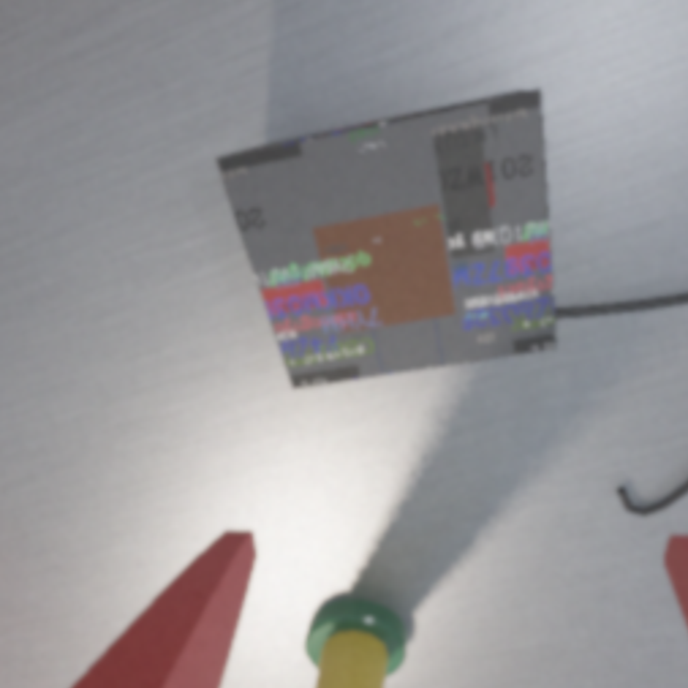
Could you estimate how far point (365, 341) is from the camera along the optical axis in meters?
0.273

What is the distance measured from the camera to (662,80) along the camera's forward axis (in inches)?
10.98

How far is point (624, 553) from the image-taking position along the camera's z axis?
38.5 centimetres

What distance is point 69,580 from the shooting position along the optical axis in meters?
0.482

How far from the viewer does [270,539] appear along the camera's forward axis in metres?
0.432

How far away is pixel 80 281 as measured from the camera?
0.373 meters

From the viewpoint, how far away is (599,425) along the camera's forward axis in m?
0.350

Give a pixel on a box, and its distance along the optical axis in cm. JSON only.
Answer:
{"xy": [401, 240], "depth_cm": 25.3}

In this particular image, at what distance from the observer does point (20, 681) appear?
0.550 metres
